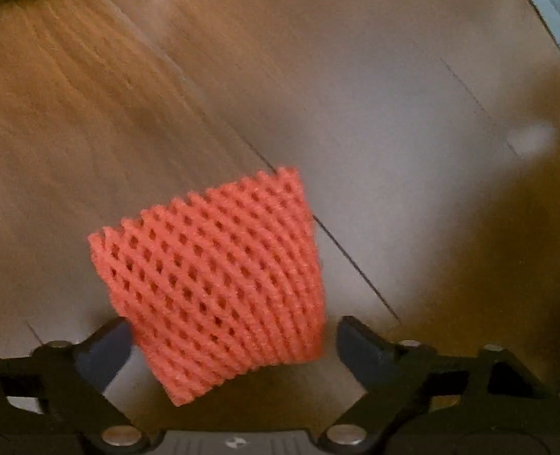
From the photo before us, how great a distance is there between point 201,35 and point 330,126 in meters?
0.09

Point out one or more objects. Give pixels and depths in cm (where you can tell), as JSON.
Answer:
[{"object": "wooden floor", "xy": [35, 157], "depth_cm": 16.3}, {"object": "orange foam net", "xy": [213, 285]}]

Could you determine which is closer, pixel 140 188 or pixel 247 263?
pixel 247 263

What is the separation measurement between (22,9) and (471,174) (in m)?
0.30

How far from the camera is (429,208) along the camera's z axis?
7.76 inches

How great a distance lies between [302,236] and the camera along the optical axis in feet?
0.48

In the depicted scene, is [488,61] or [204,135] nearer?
[204,135]

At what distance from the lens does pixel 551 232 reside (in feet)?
0.71

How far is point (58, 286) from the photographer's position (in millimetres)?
157

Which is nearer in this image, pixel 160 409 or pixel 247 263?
pixel 247 263

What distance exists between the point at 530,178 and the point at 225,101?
0.20 m

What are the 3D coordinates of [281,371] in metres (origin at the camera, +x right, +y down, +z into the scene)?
(0.002, 0.068, 0.173)

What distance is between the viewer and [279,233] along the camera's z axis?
14.2 cm

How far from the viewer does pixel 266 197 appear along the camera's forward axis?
0.15 metres

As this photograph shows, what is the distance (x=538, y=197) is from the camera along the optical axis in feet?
0.72

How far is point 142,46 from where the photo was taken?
0.18 m

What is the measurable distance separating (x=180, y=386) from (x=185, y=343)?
18 millimetres

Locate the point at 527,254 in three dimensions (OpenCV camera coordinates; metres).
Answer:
(0.161, 0.017, 0.211)
